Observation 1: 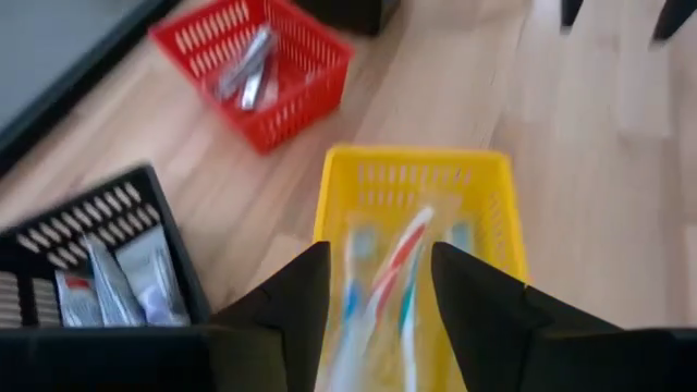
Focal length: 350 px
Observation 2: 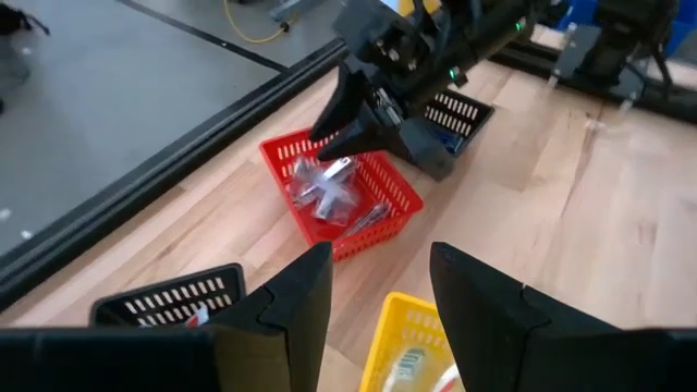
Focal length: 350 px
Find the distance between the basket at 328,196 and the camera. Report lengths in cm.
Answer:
The z-distance from the camera to the basket at 328,196 is 38.7 centimeters.
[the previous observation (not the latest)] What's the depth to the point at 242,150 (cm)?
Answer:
The distance between the lens and the point at 242,150 is 30.1 centimeters.
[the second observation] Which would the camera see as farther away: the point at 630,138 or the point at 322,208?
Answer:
Between the point at 322,208 and the point at 630,138, the one that lies farther from the camera is the point at 630,138.
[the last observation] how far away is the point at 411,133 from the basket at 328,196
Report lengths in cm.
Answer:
The distance separating the basket at 328,196 and the point at 411,133 is roughly 15.2 centimeters.
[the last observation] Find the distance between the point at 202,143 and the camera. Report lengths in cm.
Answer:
The camera is separated from the point at 202,143 by 42.8 centimeters.
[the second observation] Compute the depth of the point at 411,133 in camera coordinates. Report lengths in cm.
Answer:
The camera sees the point at 411,133 at a depth of 26.1 centimeters.
